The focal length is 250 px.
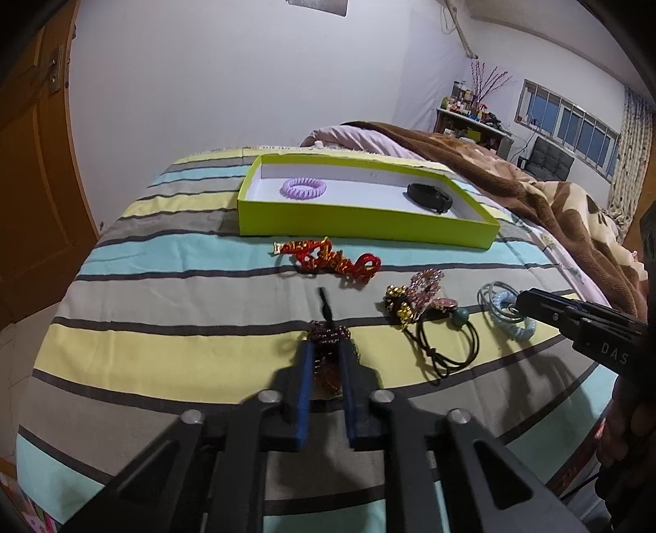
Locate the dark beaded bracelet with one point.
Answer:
[328, 353]

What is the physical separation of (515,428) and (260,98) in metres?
1.476

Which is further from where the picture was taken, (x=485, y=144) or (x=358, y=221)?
(x=485, y=144)

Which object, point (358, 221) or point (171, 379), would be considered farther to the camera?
point (358, 221)

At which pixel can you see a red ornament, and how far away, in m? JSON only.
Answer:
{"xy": [328, 260], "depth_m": 0.190}

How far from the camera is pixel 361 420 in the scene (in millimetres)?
71

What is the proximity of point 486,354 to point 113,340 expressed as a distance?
0.258 metres

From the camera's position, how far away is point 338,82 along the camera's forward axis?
1196 millimetres

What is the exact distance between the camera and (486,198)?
0.390 metres

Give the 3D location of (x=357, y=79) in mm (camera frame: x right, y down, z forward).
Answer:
(219, -1319, 1245)

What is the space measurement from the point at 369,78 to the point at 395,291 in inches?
70.54

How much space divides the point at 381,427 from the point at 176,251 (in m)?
0.203

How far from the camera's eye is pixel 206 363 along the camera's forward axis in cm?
12.7

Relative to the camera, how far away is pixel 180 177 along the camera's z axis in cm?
31.5

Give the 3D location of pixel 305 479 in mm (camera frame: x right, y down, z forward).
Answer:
(-8, 89, 88)

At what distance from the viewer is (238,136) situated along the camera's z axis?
1.119 meters

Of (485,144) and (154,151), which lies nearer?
(154,151)

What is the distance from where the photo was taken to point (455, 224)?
0.224 meters

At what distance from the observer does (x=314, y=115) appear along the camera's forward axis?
4.221 ft
